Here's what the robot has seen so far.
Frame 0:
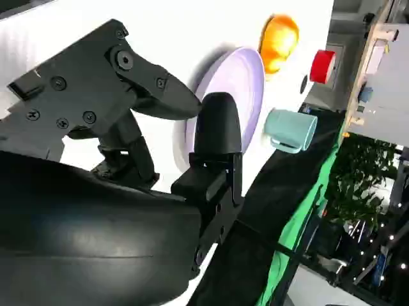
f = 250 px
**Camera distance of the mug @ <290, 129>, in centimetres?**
53.9

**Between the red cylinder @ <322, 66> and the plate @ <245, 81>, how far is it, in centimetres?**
45.4

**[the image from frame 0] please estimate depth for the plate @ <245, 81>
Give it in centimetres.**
39.4

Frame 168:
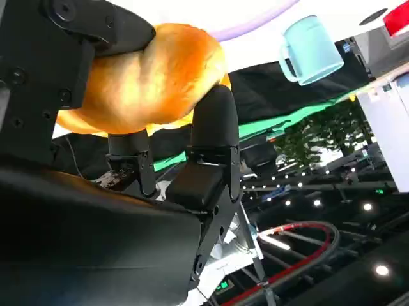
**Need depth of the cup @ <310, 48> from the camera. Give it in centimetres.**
42.2

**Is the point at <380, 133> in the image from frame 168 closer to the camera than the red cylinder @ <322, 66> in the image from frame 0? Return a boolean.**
false

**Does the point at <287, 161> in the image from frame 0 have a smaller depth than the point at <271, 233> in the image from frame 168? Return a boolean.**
true

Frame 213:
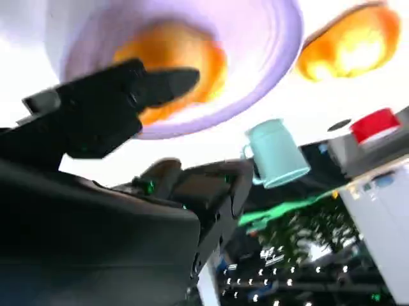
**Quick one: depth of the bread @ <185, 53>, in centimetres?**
18.7

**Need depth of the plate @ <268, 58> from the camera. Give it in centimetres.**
24.3

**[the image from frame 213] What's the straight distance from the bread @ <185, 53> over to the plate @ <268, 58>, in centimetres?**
9.7

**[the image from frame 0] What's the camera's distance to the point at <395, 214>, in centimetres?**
461.4

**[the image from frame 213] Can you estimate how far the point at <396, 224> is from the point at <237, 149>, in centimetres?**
203.5

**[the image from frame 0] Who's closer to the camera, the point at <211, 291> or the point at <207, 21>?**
point at <207, 21>

